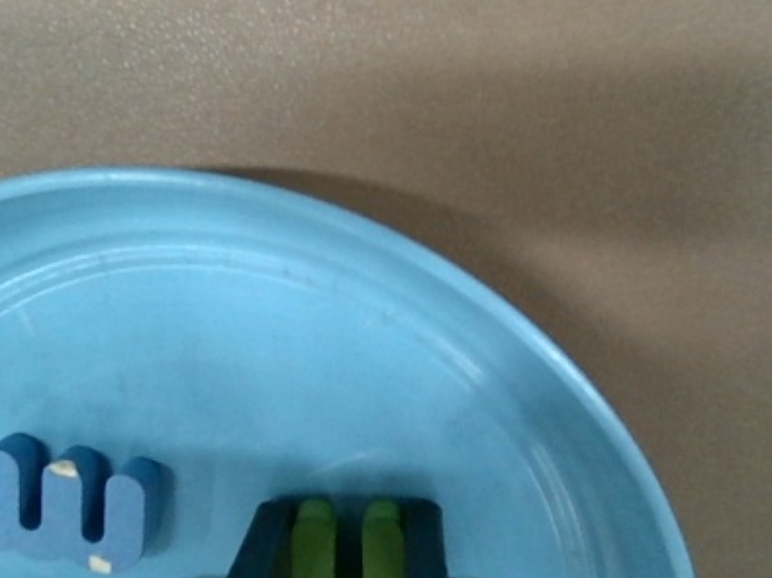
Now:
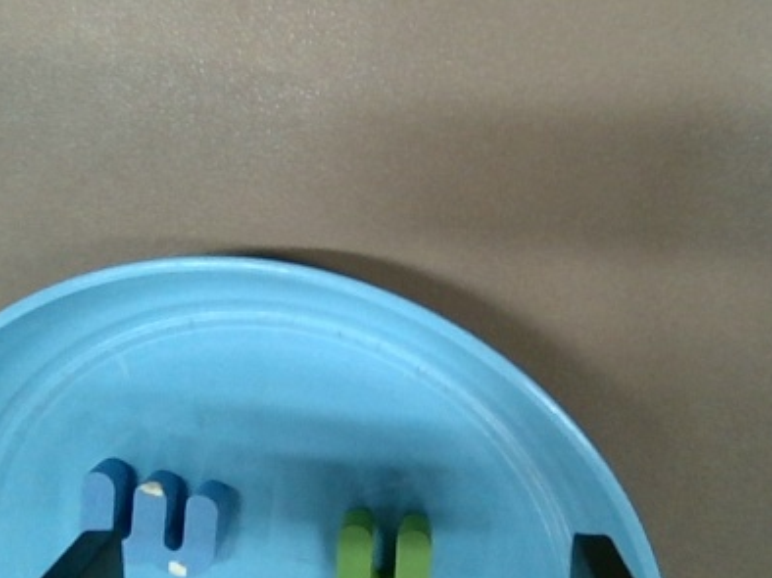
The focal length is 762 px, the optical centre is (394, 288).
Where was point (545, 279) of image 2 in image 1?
[550, 201]
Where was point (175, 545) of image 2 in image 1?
[95, 536]
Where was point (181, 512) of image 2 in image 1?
[101, 496]
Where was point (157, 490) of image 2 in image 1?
[70, 470]
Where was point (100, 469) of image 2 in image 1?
[2, 446]
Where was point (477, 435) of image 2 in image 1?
[464, 400]
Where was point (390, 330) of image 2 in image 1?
[352, 265]
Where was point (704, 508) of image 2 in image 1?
[747, 487]
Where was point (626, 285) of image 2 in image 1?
[652, 207]
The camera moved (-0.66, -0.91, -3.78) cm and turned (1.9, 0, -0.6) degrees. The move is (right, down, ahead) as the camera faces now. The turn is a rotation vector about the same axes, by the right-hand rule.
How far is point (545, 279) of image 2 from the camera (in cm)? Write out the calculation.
Match in image 1: (550, 201)
Lens distortion: small
Corrected for the turn = (550, 201) rotated by (-1.9, 0, 0.6) degrees = (550, 228)
Parallax in y = 228 − 279 = -51 px
Pixels from centre = 228 − 288 = -60 px
Depth = (focal length × move down − pixels from centre × move ahead) / parallax = (762 × (-0.91) − (-60) × (-3.78)) / (-51) = (-693.42 − 226.8) / (-51) = -920.22 / (-51) = 18.0 cm
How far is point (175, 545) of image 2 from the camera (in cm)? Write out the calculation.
Match in image 1: (95, 536)
Lens distortion: small
Corrected for the turn = (95, 536) rotated by (-1.9, 0, 0.6) degrees = (89, 561)
Parallax in x = 89 − 175 = -86 px
Pixels from centre = 89 − 394 = -305 px
Depth = (focal length × move right − pixels from centre × move ahead) / parallax = (762 × (-0.66) − (-305) × (-3.78)) / (-86) = (-502.92 − 1152.9) / (-86) = -1655.82 / (-86) = 19.3 cm
